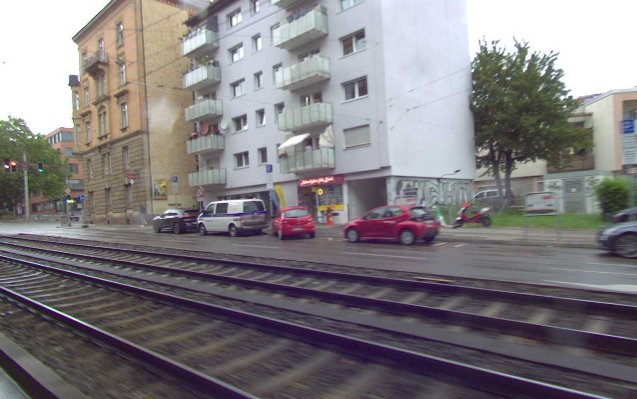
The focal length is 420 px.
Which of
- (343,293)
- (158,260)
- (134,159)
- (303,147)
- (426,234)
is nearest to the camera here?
(343,293)

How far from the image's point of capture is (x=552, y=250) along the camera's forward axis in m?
14.4

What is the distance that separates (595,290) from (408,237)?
7.20 m

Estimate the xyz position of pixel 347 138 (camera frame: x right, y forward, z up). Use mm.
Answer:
(1735, 25053, 3527)

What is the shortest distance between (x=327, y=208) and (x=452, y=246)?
428 inches

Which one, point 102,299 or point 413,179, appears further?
point 413,179

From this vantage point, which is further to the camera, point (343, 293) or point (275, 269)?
point (275, 269)

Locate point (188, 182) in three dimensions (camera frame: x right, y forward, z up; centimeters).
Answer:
(-1201, 3867, 149)

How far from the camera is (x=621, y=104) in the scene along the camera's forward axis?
38.4 m

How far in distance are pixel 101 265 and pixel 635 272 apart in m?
19.1

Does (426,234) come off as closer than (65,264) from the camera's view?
Yes

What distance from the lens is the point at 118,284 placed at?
1212 cm

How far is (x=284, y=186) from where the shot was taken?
94.8 feet

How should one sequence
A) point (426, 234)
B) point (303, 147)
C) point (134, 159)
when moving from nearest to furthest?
point (426, 234) < point (303, 147) < point (134, 159)

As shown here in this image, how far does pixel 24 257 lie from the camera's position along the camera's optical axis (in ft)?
78.3

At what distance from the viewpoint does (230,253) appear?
2129cm

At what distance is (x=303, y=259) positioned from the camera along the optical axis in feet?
55.0

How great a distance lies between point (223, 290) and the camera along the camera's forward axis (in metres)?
10.9

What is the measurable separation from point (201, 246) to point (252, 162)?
28.7 ft

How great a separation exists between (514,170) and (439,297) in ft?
104

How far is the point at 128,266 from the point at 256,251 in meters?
6.79

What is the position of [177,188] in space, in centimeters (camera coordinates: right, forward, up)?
(-1272, 3772, 99)

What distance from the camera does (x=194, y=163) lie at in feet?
113
